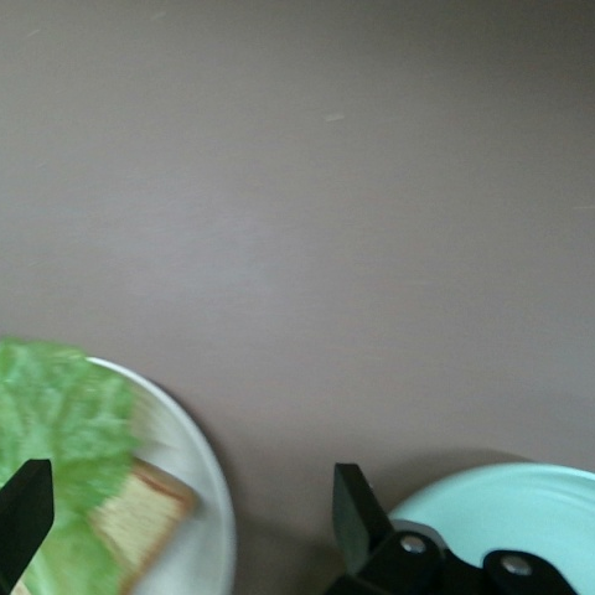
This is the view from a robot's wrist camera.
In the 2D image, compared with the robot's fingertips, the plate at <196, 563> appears lower.
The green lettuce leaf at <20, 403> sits 12.3 cm from the gripper's fingertips.
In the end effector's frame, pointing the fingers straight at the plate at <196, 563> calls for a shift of 0.6 cm to the left and 9.9 cm down.
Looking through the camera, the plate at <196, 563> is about 26.6 cm away.
